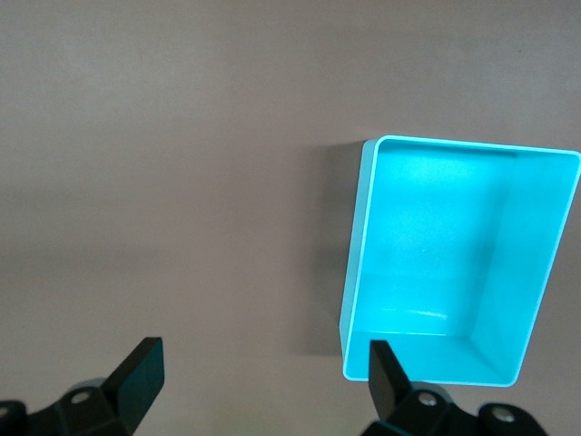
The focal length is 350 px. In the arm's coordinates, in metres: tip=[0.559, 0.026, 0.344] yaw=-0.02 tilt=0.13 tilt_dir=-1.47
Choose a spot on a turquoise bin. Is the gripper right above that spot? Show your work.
Turquoise bin: pixel (458, 222)
Where the gripper would land: (278, 200)
Offset right in the picture ≈ 0.266 m
Offset up in the picture ≈ -0.036 m
Picture right, in the arm's axes = (cos(yaw), sin(yaw)) = (cos(-0.02), sin(-0.02)) = (1.000, -0.020)
Picture up, in the arm's axes = (-sin(yaw), cos(yaw)) = (0.020, 1.000)
Move = offset right · picture right + offset up · picture up = 0.266 · (1.000, -0.020) + (-0.036) · (0.020, 1.000) = (0.265, -0.041) m
New position = tip + move = (0.559, 0.026) + (0.265, -0.041) = (0.824, -0.015) m
Distance to move = √(0.265² + (-0.041)²) = 0.268 m
Lined up (within 0.02 m)? 0.268 ≥ 0.02, so no
